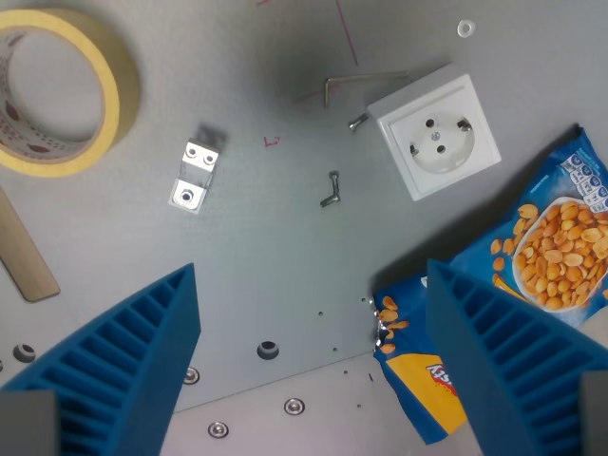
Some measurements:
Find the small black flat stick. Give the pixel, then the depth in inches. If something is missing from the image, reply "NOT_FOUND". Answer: NOT_FOUND
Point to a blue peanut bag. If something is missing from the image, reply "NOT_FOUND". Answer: x=551, y=246
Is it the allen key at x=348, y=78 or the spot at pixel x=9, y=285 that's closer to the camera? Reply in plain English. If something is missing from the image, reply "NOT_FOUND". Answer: Between the allen key at x=348, y=78 and the spot at pixel x=9, y=285, the lens is nearest to the allen key at x=348, y=78.
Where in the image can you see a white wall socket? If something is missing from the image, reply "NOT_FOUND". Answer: x=439, y=135
